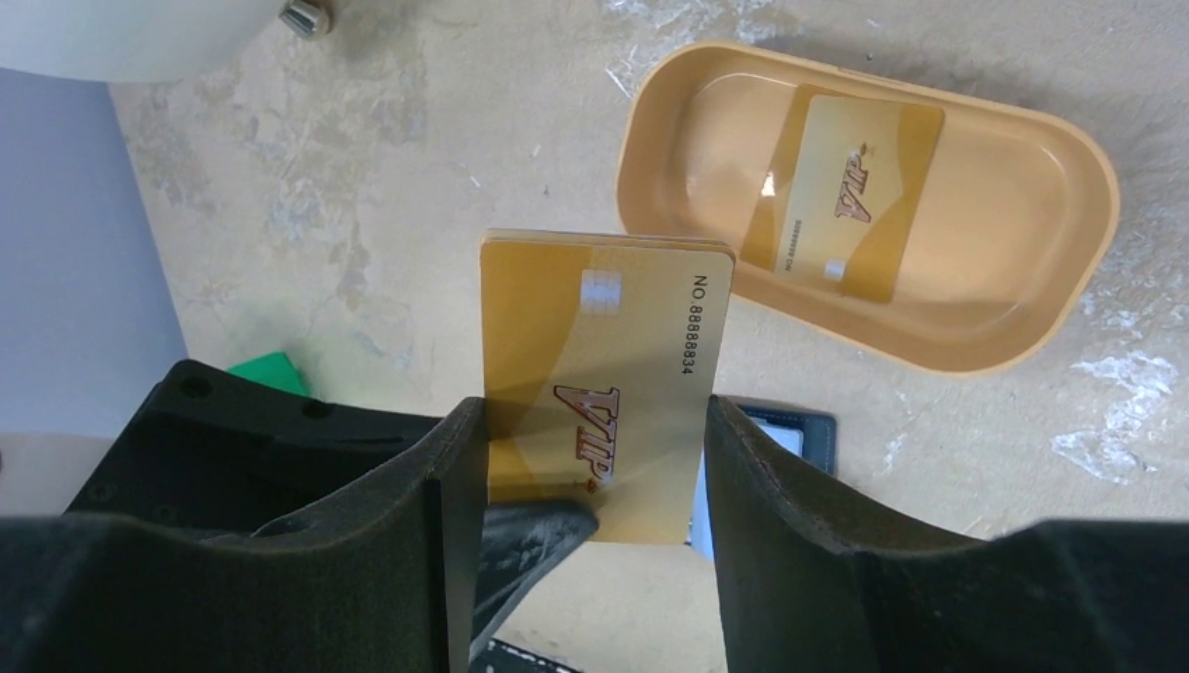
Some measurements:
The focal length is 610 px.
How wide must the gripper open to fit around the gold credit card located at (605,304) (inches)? The gold credit card located at (605,304): about 2 in.
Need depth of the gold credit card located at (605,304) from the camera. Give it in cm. Estimated at 13 cm.
